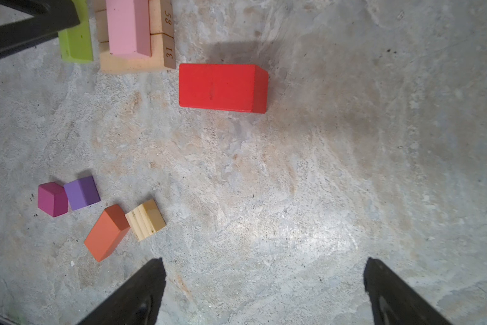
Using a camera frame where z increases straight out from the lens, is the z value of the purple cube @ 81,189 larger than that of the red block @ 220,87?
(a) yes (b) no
(a)
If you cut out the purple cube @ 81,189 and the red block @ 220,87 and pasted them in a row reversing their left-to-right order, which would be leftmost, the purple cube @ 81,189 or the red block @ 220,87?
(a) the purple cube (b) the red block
(b)
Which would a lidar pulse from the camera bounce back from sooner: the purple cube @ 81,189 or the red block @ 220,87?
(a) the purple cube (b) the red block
(b)
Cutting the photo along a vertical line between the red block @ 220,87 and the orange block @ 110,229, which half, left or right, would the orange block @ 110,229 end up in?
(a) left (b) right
(a)
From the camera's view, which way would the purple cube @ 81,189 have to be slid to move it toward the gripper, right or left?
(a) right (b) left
(a)
